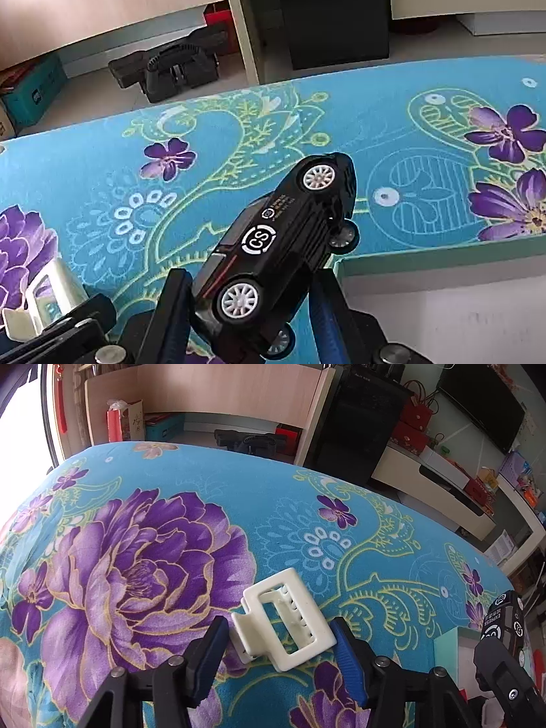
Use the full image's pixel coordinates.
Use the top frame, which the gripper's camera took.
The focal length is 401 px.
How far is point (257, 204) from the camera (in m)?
0.12
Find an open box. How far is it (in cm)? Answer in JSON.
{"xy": [478, 290], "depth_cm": 16.7}
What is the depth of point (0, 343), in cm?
18.0
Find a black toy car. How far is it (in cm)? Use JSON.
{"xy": [282, 258], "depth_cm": 10.6}
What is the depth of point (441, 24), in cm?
128.0
